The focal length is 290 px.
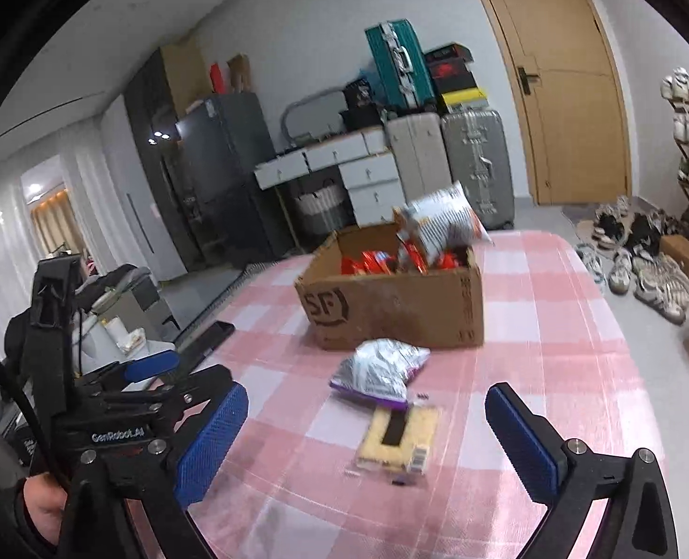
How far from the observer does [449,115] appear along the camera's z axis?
4.419 feet

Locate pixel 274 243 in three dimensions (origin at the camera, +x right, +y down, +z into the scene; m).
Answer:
(-0.554, -0.288, 2.232)

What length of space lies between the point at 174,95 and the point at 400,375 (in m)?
2.83

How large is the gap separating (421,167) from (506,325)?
1453 mm

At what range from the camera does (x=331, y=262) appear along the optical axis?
16.21 inches

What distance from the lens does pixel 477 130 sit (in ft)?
4.24

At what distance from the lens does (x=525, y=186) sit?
1748 mm

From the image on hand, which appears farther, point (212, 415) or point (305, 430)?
point (305, 430)

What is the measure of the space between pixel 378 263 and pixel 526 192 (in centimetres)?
200.8

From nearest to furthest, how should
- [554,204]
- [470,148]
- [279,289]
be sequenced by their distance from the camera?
1. [279,289]
2. [470,148]
3. [554,204]

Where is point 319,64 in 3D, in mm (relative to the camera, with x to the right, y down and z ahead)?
(-231, -1671, 1767)

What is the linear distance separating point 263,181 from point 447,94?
1328mm

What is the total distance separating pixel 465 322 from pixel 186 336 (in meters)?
1.89

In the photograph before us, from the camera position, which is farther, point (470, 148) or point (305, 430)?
point (470, 148)

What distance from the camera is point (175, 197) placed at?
7.933 ft

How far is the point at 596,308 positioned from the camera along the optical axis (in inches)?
10.06

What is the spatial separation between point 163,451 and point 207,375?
0.11 m

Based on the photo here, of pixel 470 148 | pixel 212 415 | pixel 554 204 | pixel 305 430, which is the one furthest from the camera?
pixel 554 204

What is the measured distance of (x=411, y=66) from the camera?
1.28 metres

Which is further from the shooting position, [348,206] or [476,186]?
[348,206]

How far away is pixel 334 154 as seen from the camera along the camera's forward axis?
5.537ft

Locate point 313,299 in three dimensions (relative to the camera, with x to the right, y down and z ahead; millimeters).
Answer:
(-35, 23, 321)

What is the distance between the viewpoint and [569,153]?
1467 mm
